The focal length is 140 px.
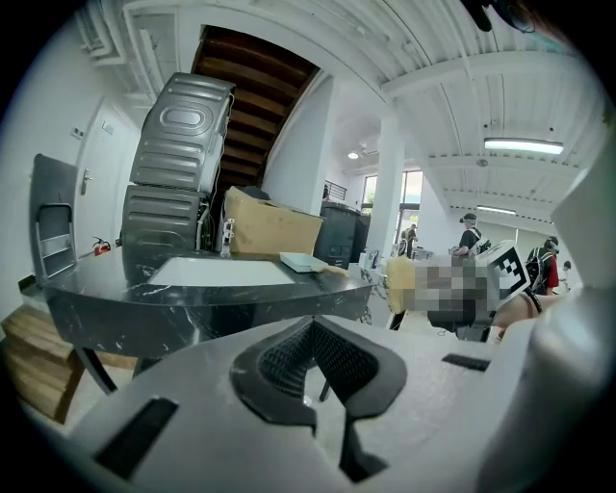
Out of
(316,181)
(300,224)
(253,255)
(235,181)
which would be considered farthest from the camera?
(235,181)

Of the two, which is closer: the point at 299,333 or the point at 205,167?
the point at 299,333

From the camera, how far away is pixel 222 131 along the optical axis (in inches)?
36.01

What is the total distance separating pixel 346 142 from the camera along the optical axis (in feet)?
9.439

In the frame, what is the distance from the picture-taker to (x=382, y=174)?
1.528 m

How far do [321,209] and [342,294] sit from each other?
3.575ft

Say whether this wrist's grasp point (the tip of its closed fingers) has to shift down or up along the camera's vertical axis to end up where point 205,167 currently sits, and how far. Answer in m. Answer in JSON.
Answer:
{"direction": "up", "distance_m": 0.563}

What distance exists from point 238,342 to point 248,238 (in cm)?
74.7

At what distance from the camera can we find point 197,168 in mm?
717

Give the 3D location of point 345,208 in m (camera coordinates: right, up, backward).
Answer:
(0.372, 0.376, -1.435)

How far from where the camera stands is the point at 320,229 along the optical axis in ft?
4.676

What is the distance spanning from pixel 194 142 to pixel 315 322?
114.7cm

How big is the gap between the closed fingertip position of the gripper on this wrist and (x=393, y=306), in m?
0.167

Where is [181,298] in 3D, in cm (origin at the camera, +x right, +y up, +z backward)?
(-26.5, -11.3, -23.7)

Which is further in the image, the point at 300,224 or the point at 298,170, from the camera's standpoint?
the point at 298,170

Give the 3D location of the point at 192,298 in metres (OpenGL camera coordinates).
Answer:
(-0.246, -0.114, -0.249)

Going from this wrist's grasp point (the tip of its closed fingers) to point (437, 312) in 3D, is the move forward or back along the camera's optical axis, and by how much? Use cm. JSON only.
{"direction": "forward", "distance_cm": 4.9}

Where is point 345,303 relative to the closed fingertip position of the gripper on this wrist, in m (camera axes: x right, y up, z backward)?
(0.119, -0.151, -0.369)

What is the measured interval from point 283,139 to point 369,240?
1.958 m

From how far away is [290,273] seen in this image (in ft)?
1.812

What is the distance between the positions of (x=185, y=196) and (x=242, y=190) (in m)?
0.803

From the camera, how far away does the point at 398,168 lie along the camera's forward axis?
1419 millimetres

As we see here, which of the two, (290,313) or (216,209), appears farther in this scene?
(216,209)

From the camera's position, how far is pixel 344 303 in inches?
18.70

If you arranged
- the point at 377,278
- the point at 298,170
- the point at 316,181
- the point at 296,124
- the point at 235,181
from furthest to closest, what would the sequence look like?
the point at 235,181
the point at 296,124
the point at 298,170
the point at 316,181
the point at 377,278

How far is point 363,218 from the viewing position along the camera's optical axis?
1773 mm

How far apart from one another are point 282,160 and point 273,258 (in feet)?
5.523
